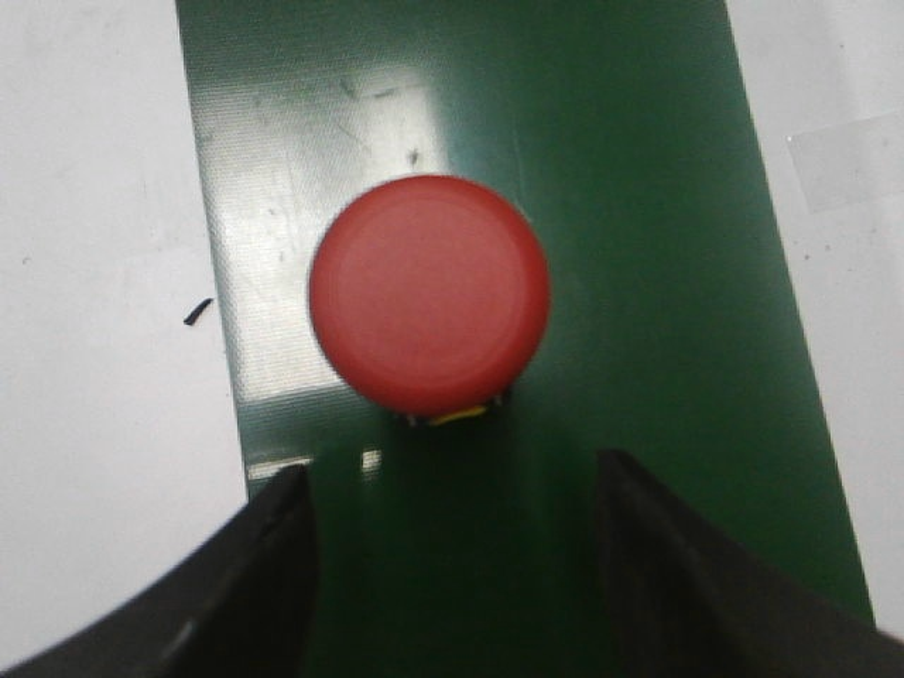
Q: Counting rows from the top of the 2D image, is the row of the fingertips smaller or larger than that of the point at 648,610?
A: smaller
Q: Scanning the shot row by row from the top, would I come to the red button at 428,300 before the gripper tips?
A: yes
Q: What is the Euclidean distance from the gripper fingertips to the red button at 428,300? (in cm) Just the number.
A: 4.1
